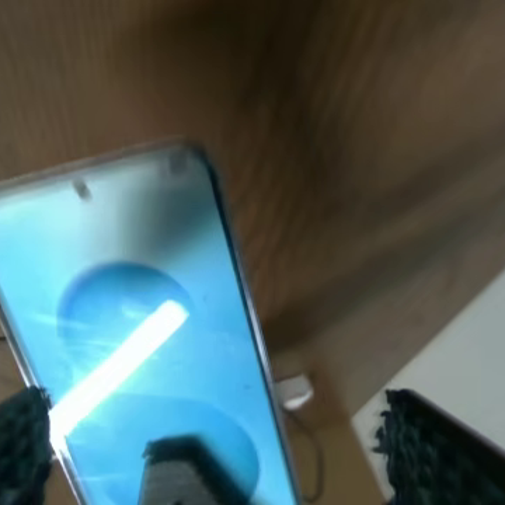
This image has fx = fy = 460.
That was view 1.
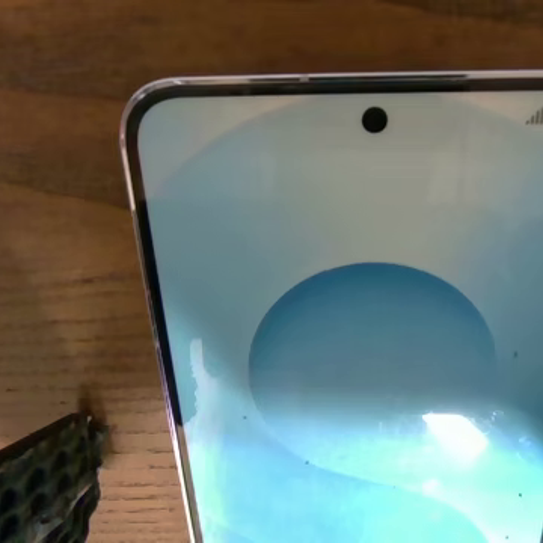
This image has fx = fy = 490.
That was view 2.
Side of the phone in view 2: right.
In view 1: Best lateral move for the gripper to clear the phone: right.
